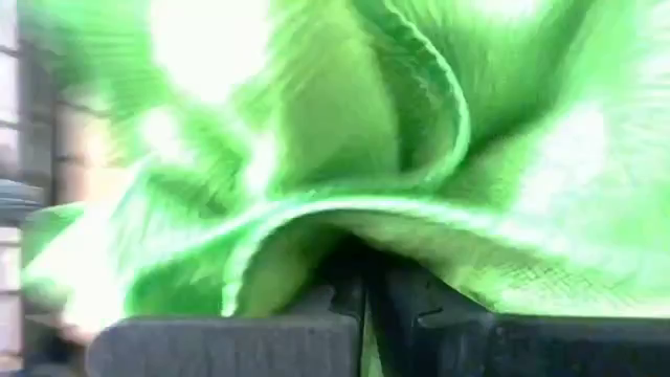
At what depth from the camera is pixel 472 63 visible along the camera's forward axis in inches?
3.88

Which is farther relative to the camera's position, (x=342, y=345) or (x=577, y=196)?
(x=577, y=196)

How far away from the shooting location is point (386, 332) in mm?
79

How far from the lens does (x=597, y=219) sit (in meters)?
0.10

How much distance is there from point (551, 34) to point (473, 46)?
0.02 m

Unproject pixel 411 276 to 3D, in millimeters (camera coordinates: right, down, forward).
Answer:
(16, 19, 74)

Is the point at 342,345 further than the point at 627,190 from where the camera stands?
No

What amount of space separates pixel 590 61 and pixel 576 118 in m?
0.02

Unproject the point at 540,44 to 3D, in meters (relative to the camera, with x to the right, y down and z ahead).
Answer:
(0.060, -0.043, 0.099)

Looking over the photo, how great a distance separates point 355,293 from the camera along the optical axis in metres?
0.07

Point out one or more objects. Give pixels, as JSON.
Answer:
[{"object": "green towel", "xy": [418, 157]}]

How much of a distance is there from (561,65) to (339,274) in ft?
0.30

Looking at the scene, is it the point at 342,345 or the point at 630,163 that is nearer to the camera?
the point at 342,345

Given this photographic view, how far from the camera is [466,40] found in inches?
3.82

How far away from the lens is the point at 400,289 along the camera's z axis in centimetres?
7.0

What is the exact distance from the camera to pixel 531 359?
35mm

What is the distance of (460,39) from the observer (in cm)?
9.7
